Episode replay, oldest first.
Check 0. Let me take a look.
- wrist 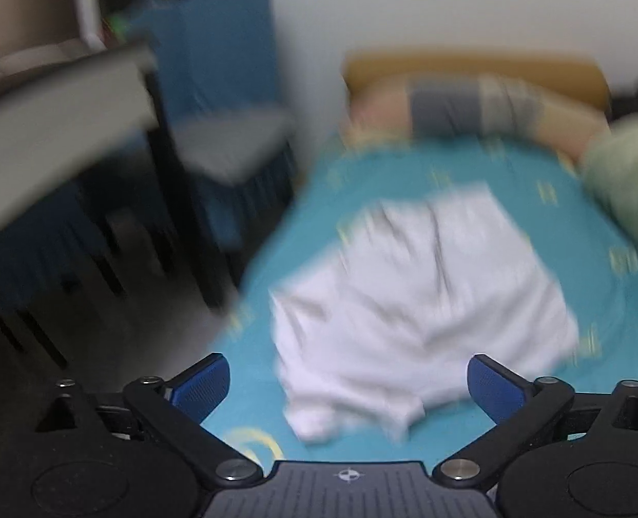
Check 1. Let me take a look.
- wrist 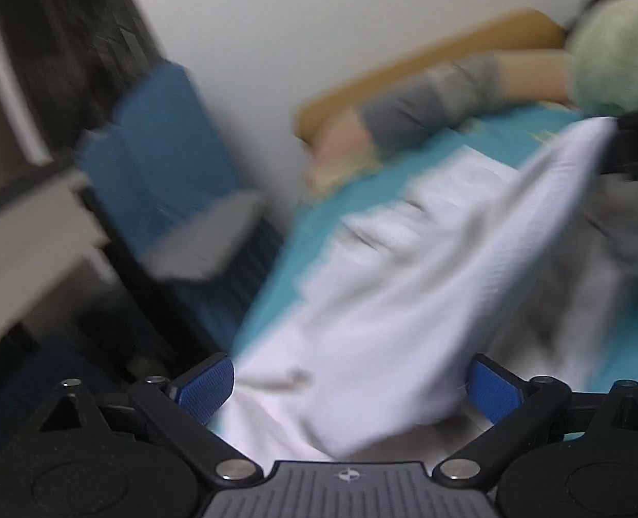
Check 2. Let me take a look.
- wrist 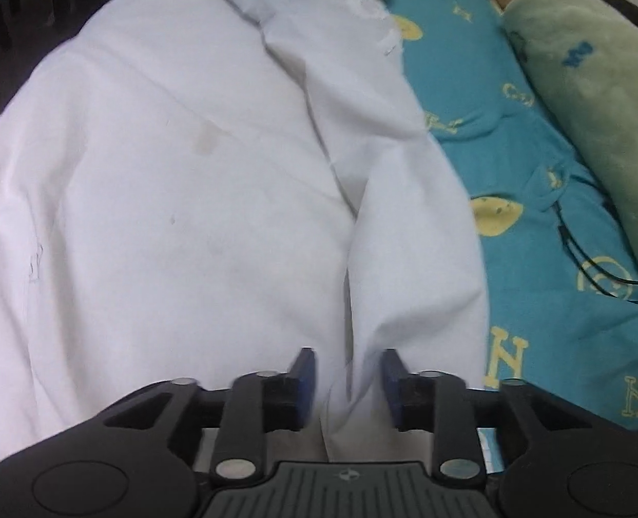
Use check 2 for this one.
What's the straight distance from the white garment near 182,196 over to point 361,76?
My estimate is 183 mm.
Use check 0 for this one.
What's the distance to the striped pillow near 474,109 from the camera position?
742 mm or so.
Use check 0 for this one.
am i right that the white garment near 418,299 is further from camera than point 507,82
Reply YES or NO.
NO
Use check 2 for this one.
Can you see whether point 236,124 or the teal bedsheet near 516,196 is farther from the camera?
The teal bedsheet near 516,196 lies farther out.
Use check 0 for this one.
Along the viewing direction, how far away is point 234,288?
It's roughly 1157 mm from the lens.
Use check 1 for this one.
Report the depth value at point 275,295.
Roughly 465 mm.
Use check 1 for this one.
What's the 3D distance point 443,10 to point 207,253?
My estimate is 925 mm.
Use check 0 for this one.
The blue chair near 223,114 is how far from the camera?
Looks like 1152 mm.
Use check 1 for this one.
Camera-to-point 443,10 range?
I'd say 883 mm.
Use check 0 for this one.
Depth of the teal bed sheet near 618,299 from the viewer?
Approximately 369 mm.
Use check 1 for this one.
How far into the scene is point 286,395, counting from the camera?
About 278 mm from the camera.
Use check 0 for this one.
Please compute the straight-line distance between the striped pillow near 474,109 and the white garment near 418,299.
Approximately 588 mm.
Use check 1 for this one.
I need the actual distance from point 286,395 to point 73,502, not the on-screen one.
That's roughly 244 mm.
